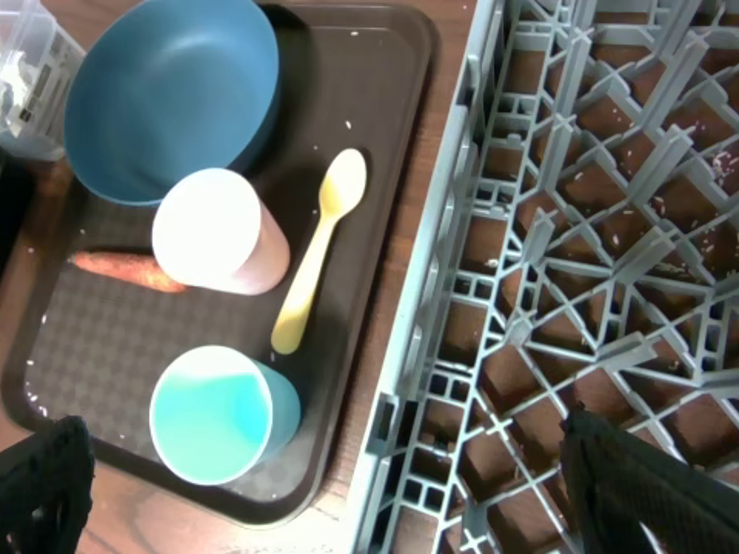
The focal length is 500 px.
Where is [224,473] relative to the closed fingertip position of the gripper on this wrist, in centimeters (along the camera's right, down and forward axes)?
(-7.2, 7.6, 18.0)

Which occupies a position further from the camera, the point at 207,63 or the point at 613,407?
the point at 207,63

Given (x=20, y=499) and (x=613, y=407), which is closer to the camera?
(x=20, y=499)

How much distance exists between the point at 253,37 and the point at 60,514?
1.337ft

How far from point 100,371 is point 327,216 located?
8.91 inches

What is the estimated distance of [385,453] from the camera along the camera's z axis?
253mm

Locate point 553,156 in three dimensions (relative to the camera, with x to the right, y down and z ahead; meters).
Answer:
(0.109, -0.072, 0.309)

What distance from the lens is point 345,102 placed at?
0.404 m

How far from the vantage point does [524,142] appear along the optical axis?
35.5 cm

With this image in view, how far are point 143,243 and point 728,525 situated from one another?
0.423 meters

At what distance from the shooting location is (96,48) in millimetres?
415

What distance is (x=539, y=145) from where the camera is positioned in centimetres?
35.4

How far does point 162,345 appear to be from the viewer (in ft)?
1.261

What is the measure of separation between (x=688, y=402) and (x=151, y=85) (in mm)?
481

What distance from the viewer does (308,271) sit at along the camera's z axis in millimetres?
366

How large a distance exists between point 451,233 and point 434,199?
1.81 inches

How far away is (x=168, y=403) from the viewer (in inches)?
11.38

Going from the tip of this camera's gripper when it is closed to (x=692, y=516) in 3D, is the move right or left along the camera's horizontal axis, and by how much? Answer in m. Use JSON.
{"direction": "right", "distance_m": 0.053}

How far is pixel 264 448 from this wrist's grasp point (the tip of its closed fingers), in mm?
188

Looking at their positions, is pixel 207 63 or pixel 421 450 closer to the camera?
pixel 421 450

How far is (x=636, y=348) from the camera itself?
11.09 inches

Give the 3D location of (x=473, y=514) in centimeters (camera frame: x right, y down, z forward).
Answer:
(6.0, 14.0, 30.1)

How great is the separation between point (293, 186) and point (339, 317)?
0.114m

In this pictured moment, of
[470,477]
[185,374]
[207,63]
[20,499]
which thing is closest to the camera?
[20,499]

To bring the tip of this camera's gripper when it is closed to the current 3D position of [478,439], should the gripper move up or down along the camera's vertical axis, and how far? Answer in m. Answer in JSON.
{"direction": "down", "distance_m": 0.067}

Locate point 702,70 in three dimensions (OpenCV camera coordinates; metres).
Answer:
(0.215, -0.134, 0.345)

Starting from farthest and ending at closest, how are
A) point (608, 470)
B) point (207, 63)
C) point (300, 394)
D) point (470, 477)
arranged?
point (207, 63)
point (300, 394)
point (470, 477)
point (608, 470)
